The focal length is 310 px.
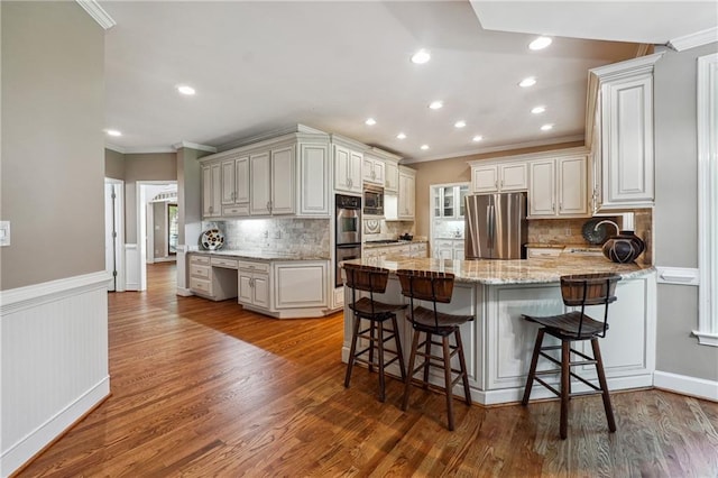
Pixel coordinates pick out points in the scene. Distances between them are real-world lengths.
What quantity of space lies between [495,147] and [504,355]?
4.63 metres

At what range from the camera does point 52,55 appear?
6.09ft

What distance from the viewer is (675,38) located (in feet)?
7.22

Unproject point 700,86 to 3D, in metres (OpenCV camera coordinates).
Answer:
(2.41, -1.07, 2.19)

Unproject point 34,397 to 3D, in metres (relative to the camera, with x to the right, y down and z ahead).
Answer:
(-1.83, 0.90, 1.75)

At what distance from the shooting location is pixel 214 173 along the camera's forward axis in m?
5.50

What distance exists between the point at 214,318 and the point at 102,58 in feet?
10.7

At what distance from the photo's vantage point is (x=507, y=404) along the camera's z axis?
220 cm

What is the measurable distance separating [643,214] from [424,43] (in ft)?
8.02

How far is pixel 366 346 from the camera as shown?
9.29 ft

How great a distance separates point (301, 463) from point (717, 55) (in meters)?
3.76

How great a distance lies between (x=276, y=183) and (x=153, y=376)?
2.84m

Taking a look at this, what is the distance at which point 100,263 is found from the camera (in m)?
2.25

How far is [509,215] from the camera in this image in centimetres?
520

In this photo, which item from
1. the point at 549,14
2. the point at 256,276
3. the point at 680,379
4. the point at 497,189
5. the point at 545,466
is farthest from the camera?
the point at 497,189

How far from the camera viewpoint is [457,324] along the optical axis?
6.65 feet

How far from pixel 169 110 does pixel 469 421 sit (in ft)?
15.4

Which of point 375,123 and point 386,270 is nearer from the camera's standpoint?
point 386,270

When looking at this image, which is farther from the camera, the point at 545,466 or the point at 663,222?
the point at 663,222

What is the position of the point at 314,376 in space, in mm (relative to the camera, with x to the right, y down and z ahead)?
(-381, 1180, 2660)

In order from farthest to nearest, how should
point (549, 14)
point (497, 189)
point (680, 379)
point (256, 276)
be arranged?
point (497, 189)
point (256, 276)
point (680, 379)
point (549, 14)

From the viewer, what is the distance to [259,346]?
11.0 ft

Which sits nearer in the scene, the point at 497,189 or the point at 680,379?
the point at 680,379
